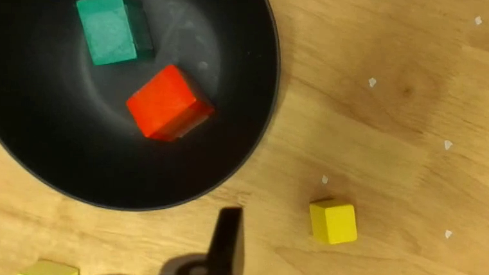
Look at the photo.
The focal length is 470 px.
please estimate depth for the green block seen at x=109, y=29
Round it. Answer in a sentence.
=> Relative to the camera, the green block seen at x=109, y=29 sits at a depth of 27 cm.
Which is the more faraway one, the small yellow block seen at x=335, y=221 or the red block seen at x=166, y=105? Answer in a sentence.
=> Looking at the small yellow block seen at x=335, y=221 and the red block seen at x=166, y=105, the one further back is the small yellow block.
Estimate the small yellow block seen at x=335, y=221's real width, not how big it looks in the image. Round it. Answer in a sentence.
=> A gripper closing on the small yellow block seen at x=335, y=221 needs an opening of about 3 cm.
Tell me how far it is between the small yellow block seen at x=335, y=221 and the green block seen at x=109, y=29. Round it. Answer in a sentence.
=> As the crow flies, the small yellow block seen at x=335, y=221 to the green block seen at x=109, y=29 is 19 cm.
